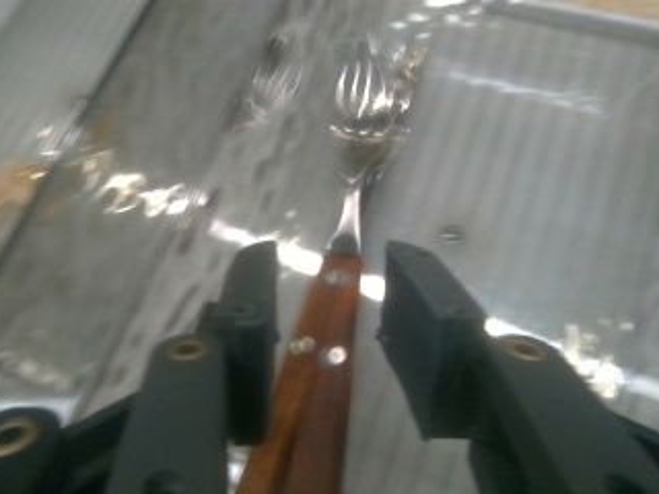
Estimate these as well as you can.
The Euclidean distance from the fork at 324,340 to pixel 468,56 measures 150 mm.
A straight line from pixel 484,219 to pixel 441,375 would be 130 mm long.
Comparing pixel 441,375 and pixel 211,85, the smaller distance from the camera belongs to pixel 441,375.
